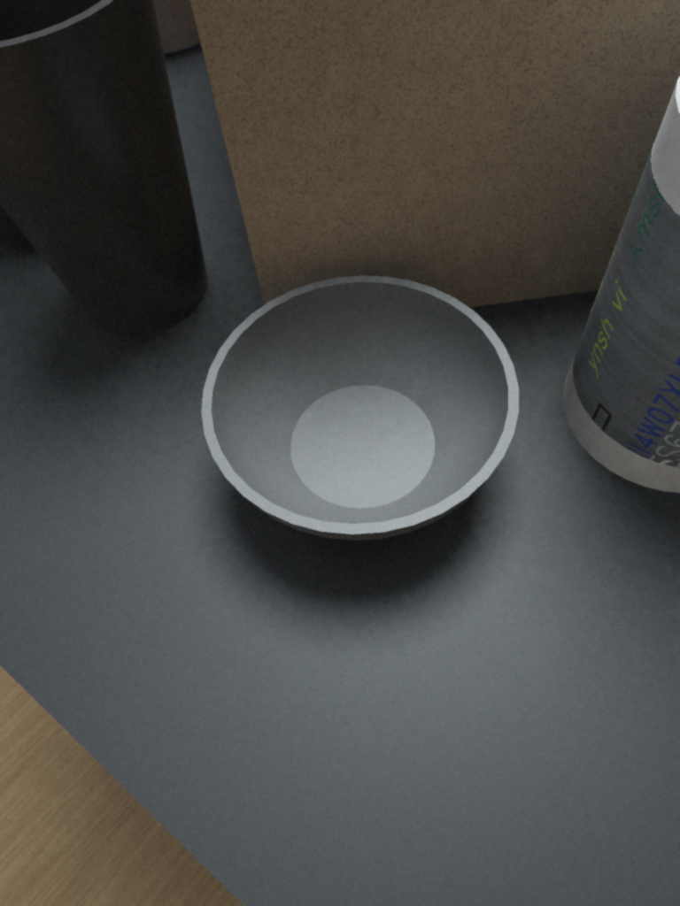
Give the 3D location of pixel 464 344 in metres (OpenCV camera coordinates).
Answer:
(0.041, -0.036, 0.211)

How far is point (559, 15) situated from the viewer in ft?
0.540

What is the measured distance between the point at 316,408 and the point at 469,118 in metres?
0.103

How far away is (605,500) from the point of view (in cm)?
20.7

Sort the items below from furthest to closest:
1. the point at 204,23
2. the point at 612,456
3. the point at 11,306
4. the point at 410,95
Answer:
the point at 11,306, the point at 612,456, the point at 410,95, the point at 204,23

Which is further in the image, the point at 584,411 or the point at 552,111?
the point at 584,411

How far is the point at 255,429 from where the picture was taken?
214 mm

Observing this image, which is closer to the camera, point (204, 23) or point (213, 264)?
point (204, 23)

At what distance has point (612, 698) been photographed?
0.579 ft

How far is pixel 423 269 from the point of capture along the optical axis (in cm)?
23.4

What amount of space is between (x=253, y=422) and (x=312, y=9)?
0.116 metres

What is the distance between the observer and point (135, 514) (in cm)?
21.7

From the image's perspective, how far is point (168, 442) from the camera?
231mm

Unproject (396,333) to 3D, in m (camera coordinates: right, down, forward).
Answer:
(0.020, -0.042, 0.225)

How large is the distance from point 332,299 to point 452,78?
0.075 meters

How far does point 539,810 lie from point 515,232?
0.587ft

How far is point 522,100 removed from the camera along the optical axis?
0.183 m
